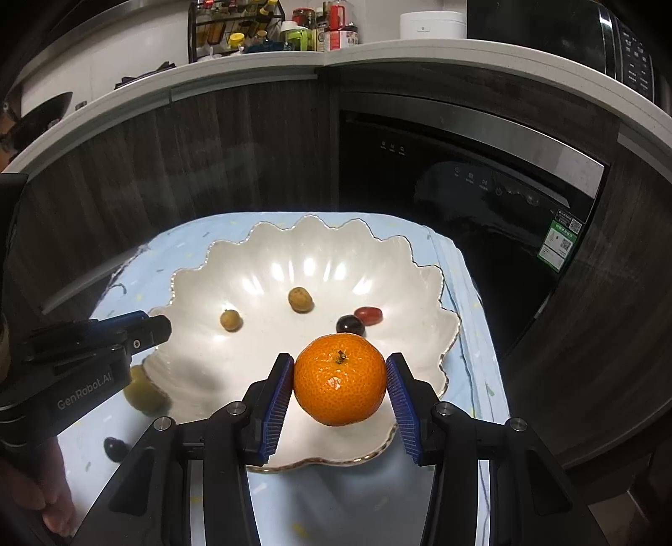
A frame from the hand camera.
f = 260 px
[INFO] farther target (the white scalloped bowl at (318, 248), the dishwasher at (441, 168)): the dishwasher
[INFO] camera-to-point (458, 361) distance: 23.9 cm
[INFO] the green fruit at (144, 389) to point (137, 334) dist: 11.1 cm
